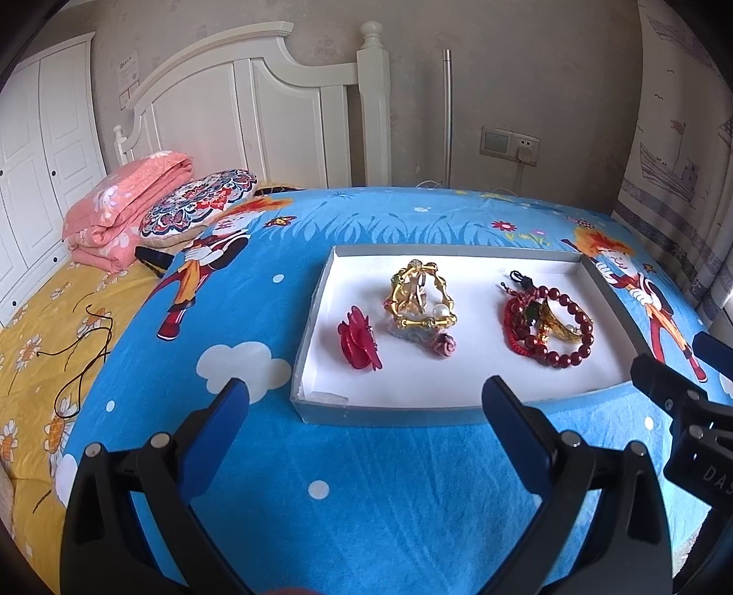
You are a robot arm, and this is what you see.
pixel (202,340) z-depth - 0.24 meters
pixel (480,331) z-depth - 0.22 meters
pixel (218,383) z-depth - 0.20 meters
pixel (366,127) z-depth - 0.69 meters
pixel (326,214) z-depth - 0.41 meters
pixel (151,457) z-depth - 0.05 meters
